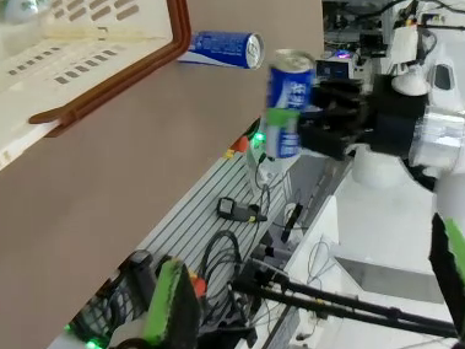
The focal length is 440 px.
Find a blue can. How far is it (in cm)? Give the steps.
Location: (221, 49)
Opposite edges: (220, 65), (222, 32)
Apparent span = √((222 − 220)² + (65 − 32)²) = 33 px
Actual span ≈ 4.8 cm
Depth = focal length × actual span ÷ apparent span = 440 × 4.8 ÷ 33 = 64.0 cm
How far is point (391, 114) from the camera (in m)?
0.49
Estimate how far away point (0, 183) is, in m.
0.41
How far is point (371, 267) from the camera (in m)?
1.27
